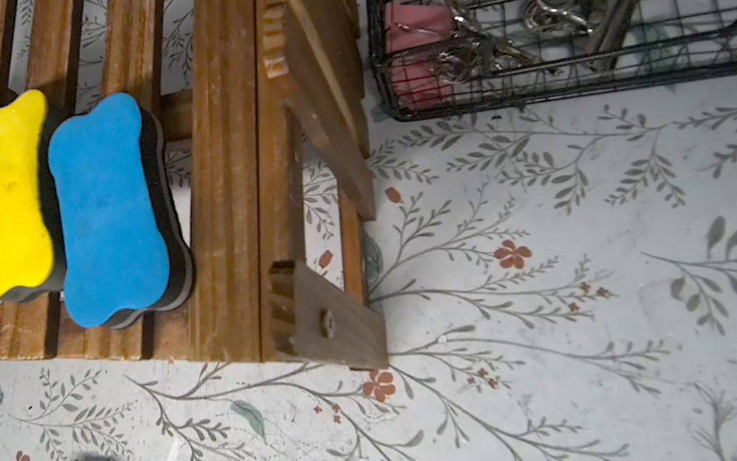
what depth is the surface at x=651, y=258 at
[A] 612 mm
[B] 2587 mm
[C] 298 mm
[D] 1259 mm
C
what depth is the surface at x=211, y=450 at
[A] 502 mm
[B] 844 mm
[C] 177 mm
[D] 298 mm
D
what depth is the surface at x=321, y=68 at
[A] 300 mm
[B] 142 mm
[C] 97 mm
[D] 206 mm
D
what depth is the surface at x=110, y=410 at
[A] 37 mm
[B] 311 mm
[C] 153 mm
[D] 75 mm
B
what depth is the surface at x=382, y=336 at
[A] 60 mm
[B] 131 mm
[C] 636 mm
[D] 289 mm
D
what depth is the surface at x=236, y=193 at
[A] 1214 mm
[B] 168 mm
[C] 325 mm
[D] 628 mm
B
